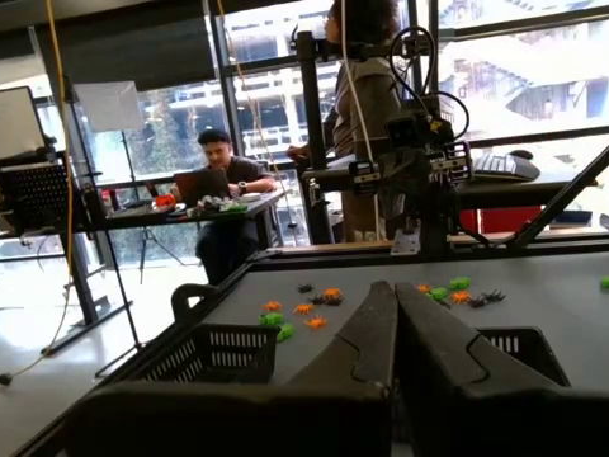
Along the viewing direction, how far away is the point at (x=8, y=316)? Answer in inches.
Around 135.9 inches.
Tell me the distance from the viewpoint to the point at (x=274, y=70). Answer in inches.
Around 129.8 inches.
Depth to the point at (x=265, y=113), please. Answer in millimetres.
Around 3383 millimetres.
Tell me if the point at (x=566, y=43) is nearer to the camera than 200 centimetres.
No.
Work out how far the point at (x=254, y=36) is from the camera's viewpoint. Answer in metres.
Around 3.264 metres.
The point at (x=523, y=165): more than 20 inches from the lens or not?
Yes.
